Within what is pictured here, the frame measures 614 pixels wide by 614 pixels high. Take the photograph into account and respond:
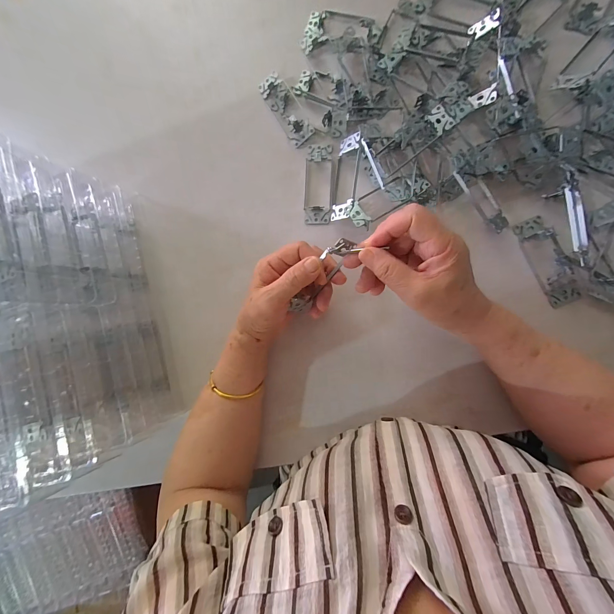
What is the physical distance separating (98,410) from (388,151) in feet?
1.53

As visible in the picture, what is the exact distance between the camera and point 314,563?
0.19 metres

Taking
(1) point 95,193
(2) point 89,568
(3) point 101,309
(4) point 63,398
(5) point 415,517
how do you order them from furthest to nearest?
(2) point 89,568 → (1) point 95,193 → (3) point 101,309 → (4) point 63,398 → (5) point 415,517

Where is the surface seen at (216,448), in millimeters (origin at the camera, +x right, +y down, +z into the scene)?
(-105, 165, 318)

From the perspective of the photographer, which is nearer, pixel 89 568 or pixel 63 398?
pixel 63 398

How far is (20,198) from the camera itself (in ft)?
0.92

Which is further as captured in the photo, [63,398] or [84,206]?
[84,206]

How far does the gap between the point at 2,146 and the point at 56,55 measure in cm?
29.6

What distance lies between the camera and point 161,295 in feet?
1.31

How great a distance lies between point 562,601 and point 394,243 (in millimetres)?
257

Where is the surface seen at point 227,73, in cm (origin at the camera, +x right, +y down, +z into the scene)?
(-11.4, -33.4, 38.9)

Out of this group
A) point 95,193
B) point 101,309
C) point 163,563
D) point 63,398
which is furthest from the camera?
point 95,193

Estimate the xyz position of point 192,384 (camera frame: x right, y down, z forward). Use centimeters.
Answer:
(-17.0, 11.4, 40.2)

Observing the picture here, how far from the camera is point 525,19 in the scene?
326 mm

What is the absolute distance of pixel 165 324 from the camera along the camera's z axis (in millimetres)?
404

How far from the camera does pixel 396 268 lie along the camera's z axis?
250 mm

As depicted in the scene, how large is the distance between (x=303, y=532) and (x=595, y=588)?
0.17m

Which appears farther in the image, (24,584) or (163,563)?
(24,584)

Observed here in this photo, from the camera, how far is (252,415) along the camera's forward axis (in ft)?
1.15

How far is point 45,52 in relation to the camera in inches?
16.79

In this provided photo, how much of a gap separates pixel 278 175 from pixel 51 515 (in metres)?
0.97

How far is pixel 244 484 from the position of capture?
1.158ft

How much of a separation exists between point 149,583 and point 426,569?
0.22 metres
